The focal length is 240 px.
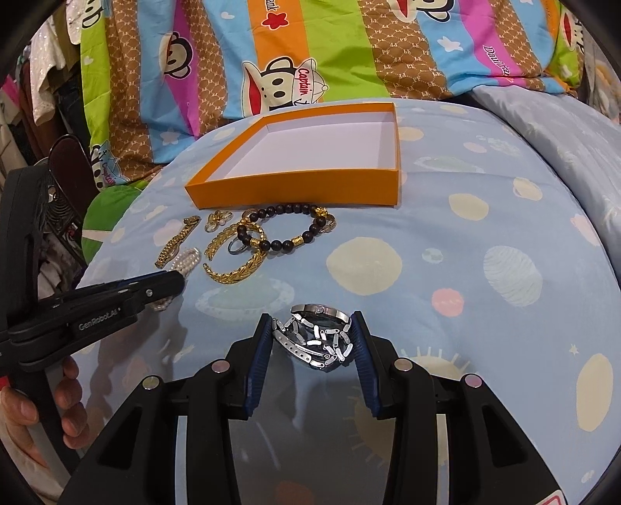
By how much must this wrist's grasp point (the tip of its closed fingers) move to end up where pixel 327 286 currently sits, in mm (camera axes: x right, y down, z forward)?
(8, -21, 18)

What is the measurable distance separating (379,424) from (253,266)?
0.132 m

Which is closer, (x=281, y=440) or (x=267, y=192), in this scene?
(x=281, y=440)

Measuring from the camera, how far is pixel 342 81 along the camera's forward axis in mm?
440

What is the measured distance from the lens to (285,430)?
100 millimetres

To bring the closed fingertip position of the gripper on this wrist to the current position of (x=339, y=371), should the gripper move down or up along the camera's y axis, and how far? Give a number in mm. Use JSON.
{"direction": "down", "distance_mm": 20}

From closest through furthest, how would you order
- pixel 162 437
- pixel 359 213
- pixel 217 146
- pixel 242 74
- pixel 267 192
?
1. pixel 162 437
2. pixel 359 213
3. pixel 267 192
4. pixel 217 146
5. pixel 242 74

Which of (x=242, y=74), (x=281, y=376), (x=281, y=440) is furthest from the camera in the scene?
(x=242, y=74)

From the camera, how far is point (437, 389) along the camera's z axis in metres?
0.066

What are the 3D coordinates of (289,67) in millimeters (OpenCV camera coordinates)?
(-54, -470, 442)

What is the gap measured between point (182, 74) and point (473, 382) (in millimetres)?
890

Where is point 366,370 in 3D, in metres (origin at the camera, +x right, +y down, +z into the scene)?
(0.020, 0.041, 0.082)

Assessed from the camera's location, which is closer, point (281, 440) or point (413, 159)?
point (281, 440)

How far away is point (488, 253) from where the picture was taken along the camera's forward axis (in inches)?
5.16

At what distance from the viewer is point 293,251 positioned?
0.173 m

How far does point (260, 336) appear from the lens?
0.099m

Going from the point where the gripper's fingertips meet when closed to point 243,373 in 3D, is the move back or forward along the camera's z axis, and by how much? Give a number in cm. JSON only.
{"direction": "back", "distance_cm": 5.3}

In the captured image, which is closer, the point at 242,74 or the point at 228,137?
the point at 228,137

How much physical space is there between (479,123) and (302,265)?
0.353m

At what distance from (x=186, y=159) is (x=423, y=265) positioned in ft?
1.481

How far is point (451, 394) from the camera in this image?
6.3 cm

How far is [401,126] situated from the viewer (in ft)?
0.900

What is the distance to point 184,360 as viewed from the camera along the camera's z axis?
137 millimetres

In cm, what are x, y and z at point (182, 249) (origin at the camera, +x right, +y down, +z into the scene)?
(-12.8, -1.1, 21.2)

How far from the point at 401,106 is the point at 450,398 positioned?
0.431 m

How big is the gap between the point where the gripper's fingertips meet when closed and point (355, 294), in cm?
3.1

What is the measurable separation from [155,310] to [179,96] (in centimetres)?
70.4
